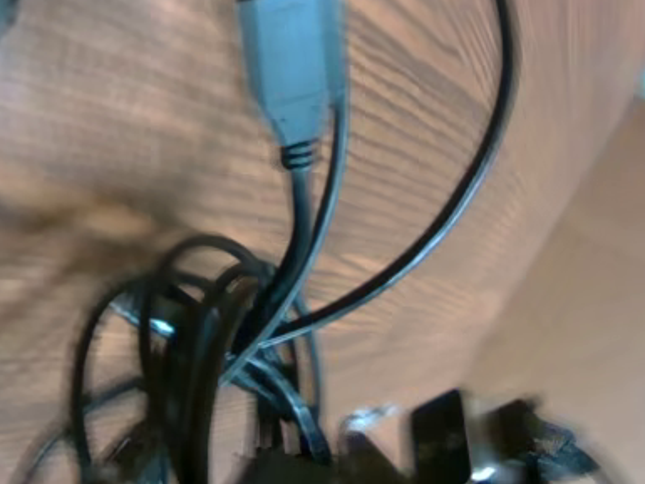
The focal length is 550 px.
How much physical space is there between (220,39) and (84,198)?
0.060 m

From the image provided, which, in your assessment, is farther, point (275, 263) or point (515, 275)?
point (515, 275)

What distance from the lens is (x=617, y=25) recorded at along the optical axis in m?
0.548

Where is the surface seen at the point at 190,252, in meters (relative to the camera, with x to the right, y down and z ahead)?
(-0.048, 0.004, 0.192)

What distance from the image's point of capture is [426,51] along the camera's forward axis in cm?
26.3

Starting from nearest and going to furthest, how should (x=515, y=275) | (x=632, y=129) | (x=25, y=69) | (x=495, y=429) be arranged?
(x=25, y=69) → (x=495, y=429) → (x=515, y=275) → (x=632, y=129)

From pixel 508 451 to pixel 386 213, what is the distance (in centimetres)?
14.7

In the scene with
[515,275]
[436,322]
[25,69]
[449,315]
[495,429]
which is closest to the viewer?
[25,69]

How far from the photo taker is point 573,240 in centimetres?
91.5

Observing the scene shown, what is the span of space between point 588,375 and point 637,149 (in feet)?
1.172

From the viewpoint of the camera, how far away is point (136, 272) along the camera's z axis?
0.174 meters

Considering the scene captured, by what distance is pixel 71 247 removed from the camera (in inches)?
5.77

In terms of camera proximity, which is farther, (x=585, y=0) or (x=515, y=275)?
(x=515, y=275)

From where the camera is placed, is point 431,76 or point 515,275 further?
point 515,275

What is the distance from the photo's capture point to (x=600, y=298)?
0.884 m

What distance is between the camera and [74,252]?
0.149m

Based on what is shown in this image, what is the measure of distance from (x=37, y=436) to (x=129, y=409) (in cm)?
3.9

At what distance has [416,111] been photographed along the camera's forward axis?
0.286m

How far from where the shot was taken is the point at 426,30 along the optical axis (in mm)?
253

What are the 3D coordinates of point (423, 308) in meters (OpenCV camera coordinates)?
(0.089, 0.061, 0.502)

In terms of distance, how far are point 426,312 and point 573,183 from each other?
1.442 feet

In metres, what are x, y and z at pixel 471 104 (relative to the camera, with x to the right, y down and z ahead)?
(0.089, -0.083, 0.346)

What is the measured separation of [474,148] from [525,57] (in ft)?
0.214
